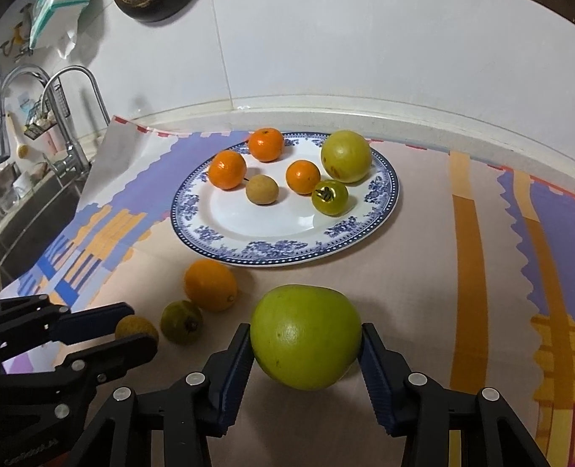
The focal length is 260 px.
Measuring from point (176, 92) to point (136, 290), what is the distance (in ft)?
1.190

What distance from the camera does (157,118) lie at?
43.8 centimetres

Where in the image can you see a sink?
(28, 214)

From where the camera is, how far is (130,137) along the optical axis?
0.398 metres

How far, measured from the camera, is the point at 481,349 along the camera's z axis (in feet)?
0.368

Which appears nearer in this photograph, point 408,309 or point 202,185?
point 408,309

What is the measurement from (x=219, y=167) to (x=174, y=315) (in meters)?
0.156

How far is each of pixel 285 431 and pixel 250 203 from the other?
0.189 m

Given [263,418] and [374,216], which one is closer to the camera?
[263,418]

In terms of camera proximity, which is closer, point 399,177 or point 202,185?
point 399,177

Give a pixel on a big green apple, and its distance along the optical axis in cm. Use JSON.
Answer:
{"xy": [305, 336], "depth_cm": 8.6}

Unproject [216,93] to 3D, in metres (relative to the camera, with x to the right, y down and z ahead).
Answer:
(-0.114, -0.223, 0.357)

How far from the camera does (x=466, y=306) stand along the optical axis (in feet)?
0.443

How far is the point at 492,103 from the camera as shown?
7.90 inches

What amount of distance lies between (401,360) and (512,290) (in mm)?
136

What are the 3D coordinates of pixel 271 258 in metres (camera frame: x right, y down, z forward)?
(-0.011, 0.016, 0.173)

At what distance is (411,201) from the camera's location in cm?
21.6

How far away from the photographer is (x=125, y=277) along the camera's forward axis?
198 mm

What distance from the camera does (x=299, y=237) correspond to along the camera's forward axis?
0.626ft
